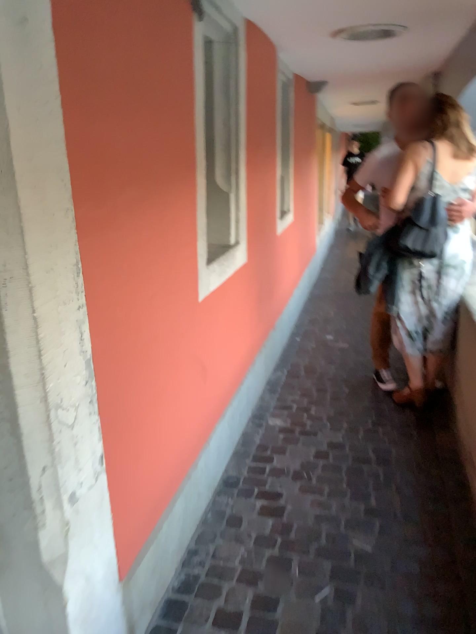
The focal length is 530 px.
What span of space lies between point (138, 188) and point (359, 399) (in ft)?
6.95

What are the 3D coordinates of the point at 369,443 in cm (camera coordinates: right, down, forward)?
(66, 66, 264)

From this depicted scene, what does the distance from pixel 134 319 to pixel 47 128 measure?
0.59 meters

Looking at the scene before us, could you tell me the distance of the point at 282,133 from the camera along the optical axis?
402 centimetres

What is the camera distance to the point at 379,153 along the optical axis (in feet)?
9.65

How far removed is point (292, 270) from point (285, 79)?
152 centimetres

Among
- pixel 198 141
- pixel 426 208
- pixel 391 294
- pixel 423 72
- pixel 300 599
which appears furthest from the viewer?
pixel 423 72

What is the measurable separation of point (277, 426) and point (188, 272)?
4.03ft

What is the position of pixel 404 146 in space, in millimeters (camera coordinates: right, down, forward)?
(865, -849, 2746)

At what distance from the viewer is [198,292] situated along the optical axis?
2129mm

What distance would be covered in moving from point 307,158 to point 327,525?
3683 mm

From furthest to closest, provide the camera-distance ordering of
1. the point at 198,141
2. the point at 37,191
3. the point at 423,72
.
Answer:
the point at 423,72 → the point at 198,141 → the point at 37,191

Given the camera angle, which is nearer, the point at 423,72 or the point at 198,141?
the point at 198,141

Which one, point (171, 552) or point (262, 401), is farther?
point (262, 401)

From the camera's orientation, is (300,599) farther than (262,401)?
No

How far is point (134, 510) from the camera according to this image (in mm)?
1532

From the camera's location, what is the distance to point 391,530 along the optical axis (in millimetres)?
2012

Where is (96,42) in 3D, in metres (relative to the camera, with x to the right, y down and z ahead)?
(-0.33, -0.63, 1.24)

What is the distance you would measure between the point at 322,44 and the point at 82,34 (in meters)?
2.40

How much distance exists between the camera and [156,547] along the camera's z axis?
173 centimetres

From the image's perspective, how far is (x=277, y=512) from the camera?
2.14 meters

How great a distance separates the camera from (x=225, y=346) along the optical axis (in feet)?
8.39

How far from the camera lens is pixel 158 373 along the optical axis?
1697 millimetres
